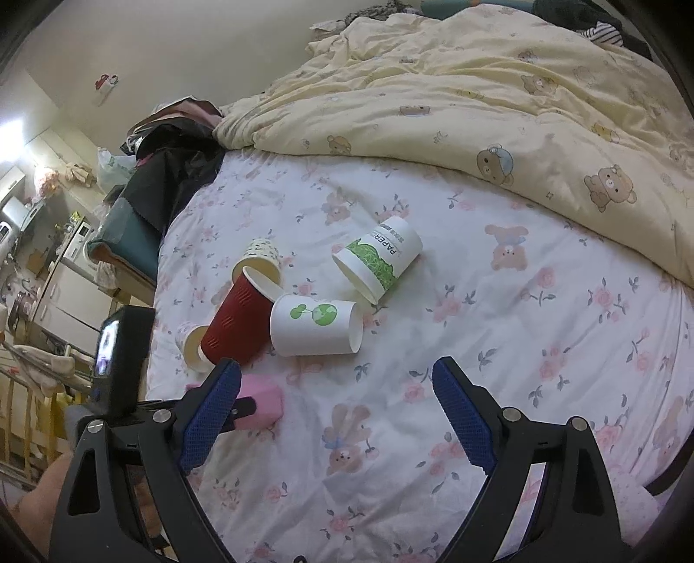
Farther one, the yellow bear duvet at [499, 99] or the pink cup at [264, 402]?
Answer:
The yellow bear duvet
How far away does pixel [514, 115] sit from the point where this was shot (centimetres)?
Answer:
Approximately 26.6 centimetres
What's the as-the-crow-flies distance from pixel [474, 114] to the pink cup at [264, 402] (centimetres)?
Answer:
Approximately 46.1 centimetres
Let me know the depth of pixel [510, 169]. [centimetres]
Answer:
Approximately 24.0 centimetres
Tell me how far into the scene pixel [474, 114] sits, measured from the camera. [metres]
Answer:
Approximately 0.286 metres
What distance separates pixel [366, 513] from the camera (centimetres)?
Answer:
Approximately 17.8 centimetres
